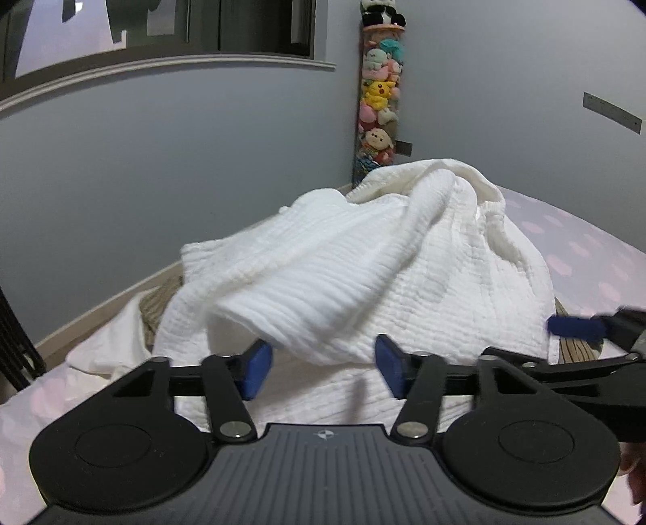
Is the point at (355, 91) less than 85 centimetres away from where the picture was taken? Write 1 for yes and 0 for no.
0
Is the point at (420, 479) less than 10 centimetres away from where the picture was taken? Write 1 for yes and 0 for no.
1
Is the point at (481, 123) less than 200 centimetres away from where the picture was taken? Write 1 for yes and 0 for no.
1
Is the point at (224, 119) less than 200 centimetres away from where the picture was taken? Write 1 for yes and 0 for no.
1
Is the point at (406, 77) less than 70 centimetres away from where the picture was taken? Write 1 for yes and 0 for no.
0
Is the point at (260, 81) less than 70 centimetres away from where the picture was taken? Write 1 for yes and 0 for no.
0
